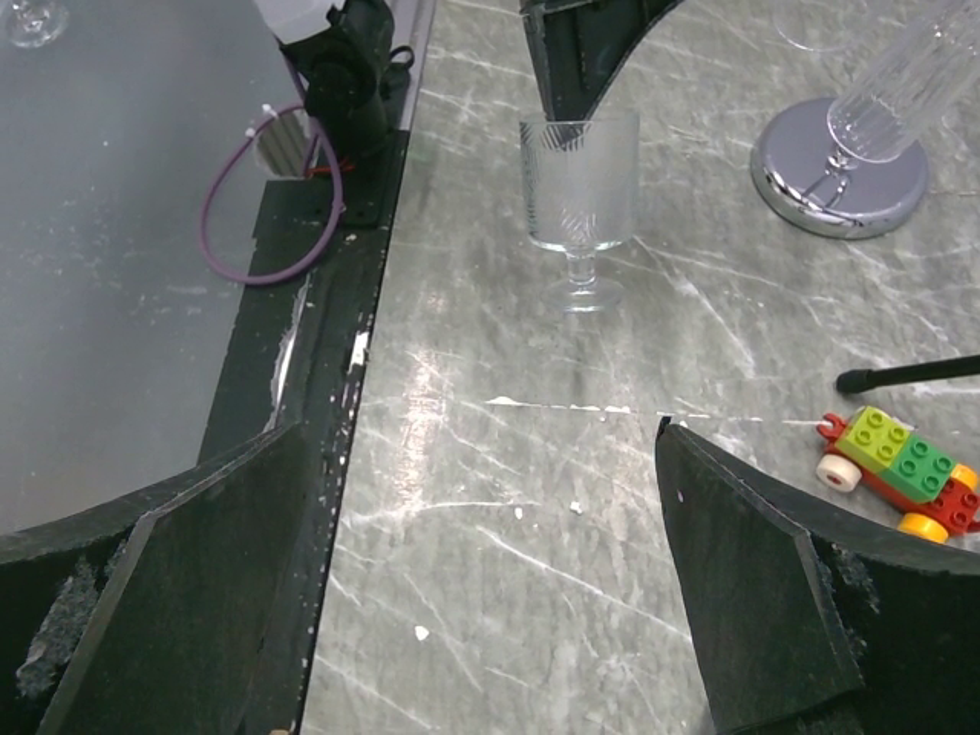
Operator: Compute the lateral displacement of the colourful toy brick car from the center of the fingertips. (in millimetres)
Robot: right 255
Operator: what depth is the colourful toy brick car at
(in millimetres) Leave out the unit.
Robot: 401
